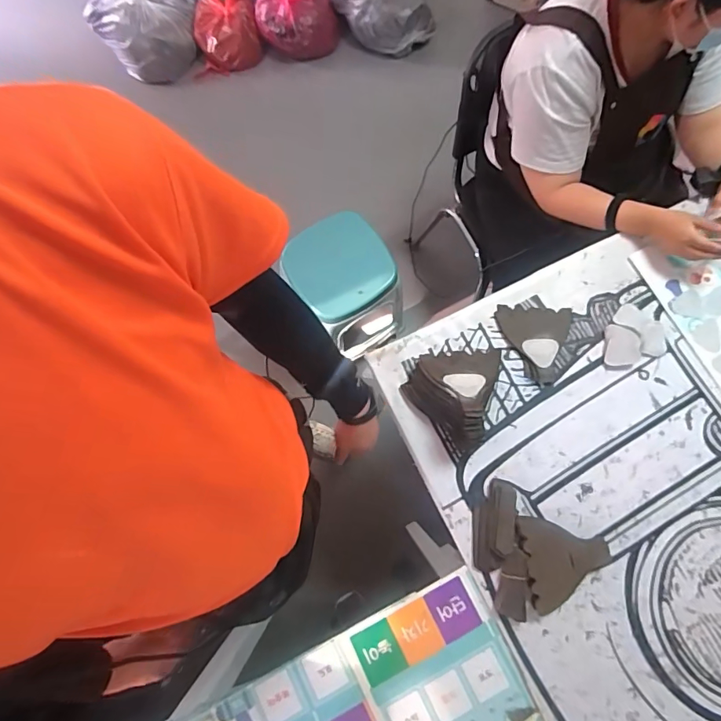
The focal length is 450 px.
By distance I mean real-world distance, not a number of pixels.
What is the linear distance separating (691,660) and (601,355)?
1.846ft

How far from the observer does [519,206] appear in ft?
3.748

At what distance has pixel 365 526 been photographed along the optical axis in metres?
1.678

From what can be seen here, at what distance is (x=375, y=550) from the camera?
163.2cm

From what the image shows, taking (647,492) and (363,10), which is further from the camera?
(363,10)

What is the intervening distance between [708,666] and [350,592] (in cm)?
105.5

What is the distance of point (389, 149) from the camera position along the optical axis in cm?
186.1

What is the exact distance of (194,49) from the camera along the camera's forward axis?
197.5 centimetres

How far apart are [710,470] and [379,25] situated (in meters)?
1.921

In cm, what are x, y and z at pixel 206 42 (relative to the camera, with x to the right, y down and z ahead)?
(-65.3, -134.4, 190.5)

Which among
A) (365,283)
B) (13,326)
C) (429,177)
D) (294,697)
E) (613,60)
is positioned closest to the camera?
(13,326)

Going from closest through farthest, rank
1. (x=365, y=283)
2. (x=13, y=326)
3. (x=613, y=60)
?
(x=13, y=326) < (x=613, y=60) < (x=365, y=283)

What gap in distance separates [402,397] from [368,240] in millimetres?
563

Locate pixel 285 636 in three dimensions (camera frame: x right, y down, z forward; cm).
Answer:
(-25.2, 92.6, 151.0)

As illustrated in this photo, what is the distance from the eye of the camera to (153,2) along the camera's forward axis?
1.902 metres

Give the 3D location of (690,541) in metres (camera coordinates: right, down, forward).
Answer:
(0.614, 0.336, 0.837)

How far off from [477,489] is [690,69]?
3.061ft

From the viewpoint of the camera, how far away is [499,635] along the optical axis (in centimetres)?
80.7

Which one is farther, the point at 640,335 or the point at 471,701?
the point at 640,335

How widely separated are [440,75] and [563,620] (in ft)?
6.353

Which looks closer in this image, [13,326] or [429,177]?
[13,326]

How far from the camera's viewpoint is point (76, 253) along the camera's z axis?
0.725 ft

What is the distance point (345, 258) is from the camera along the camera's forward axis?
124.4 centimetres
